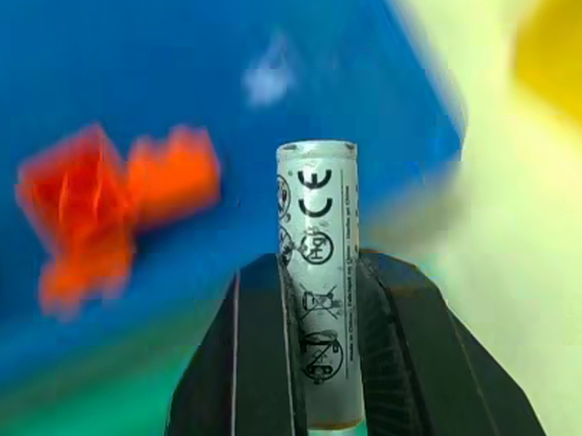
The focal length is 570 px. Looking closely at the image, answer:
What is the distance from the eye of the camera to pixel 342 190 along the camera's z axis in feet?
0.322

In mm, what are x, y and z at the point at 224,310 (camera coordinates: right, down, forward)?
(-10, 13, 80)

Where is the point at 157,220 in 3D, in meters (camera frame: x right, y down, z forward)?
(-0.048, 0.001, 0.201)

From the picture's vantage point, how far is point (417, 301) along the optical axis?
0.257 ft

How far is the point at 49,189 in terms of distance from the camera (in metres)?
0.188

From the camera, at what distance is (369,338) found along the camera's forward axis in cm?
8.5

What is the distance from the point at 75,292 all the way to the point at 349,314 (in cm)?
11.9

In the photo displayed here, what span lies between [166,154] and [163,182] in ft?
0.042

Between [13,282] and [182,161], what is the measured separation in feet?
0.237

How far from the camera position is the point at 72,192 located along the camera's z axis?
0.188m

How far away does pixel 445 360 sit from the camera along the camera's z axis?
6.9 cm

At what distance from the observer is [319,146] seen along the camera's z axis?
3.85 inches

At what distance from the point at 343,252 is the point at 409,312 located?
23mm

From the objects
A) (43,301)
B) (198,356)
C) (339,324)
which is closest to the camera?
(198,356)

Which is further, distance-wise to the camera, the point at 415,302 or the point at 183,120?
the point at 183,120

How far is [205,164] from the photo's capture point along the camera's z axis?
0.203 m

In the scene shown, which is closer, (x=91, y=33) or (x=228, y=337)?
(x=228, y=337)

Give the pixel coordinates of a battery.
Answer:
(320,278)
